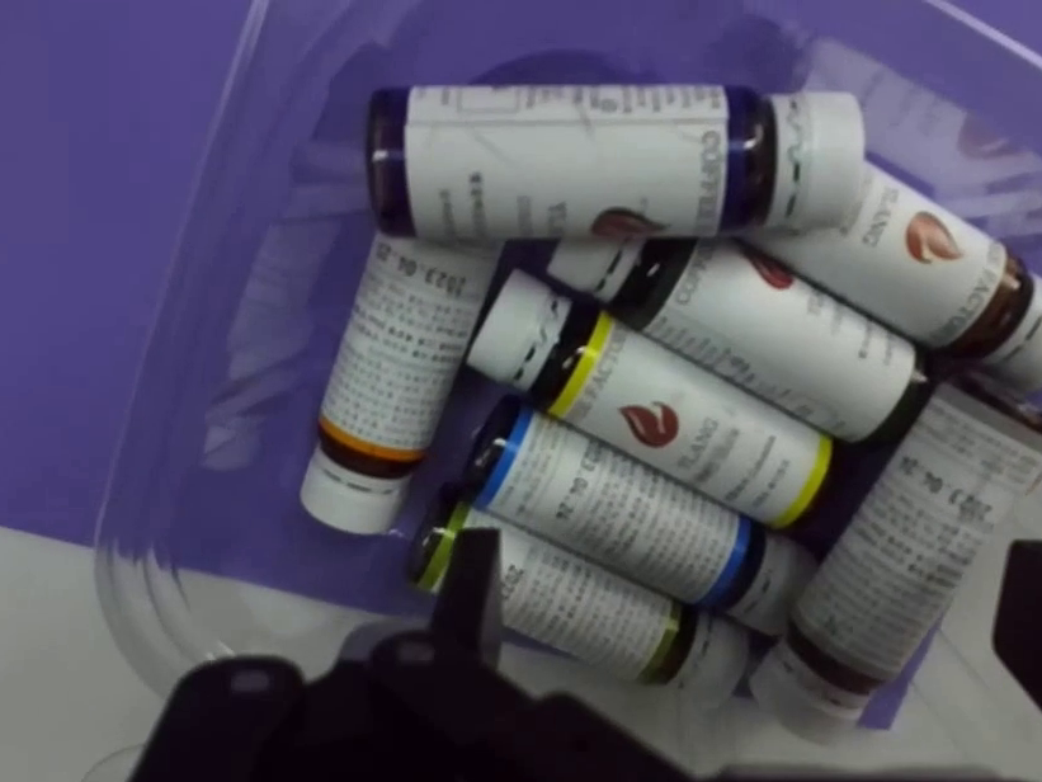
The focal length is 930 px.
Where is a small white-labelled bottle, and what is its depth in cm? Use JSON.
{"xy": [663, 645], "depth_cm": 20.2}
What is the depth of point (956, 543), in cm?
17.2
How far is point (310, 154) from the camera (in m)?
0.186
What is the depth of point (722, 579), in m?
0.195
